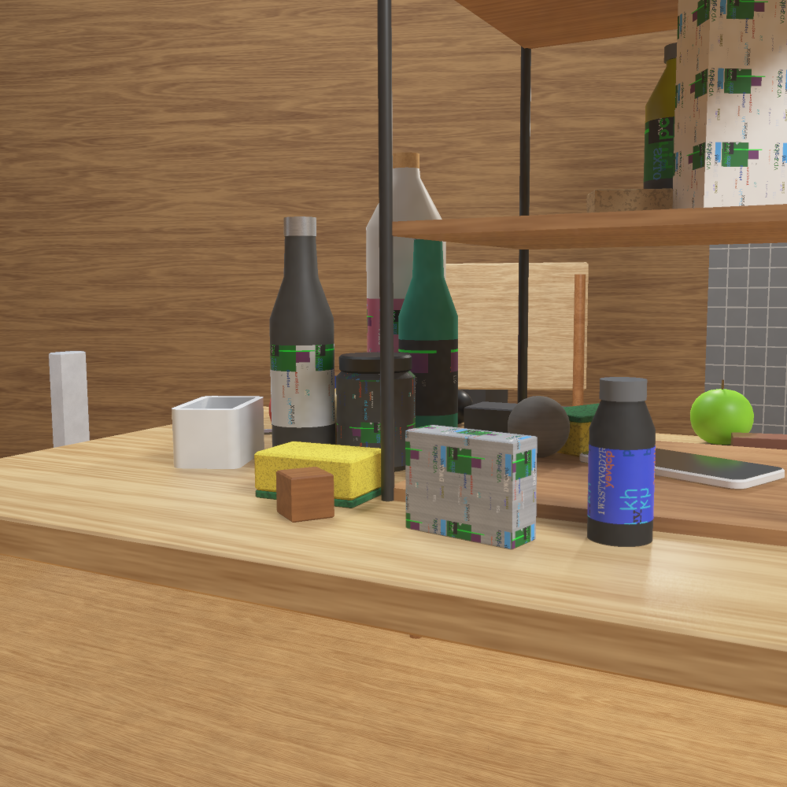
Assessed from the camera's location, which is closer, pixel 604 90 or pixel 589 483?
pixel 589 483

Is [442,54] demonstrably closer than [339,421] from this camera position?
No

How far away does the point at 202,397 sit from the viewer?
36.33 inches

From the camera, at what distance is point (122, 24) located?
11.596 ft

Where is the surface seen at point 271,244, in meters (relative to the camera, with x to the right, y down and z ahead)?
(-0.481, -0.590, 3.558)

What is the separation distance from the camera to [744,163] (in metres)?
0.71

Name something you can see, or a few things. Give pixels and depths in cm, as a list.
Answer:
- sponge (335, 460): 68.5 cm
- ball (541, 423): 79.8 cm

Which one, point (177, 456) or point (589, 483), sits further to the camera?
point (177, 456)

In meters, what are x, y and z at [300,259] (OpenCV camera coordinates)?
(-0.085, -0.122, 0.819)

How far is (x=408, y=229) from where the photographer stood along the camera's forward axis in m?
0.68

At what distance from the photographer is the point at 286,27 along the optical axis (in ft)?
11.33

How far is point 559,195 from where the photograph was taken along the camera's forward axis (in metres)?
3.39

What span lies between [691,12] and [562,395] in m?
2.80

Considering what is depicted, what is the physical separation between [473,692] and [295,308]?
46.52 inches

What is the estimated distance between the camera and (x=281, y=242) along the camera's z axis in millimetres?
3552

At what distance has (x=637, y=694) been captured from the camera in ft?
5.74

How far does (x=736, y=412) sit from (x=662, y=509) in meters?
0.33

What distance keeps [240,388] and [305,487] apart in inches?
120.21
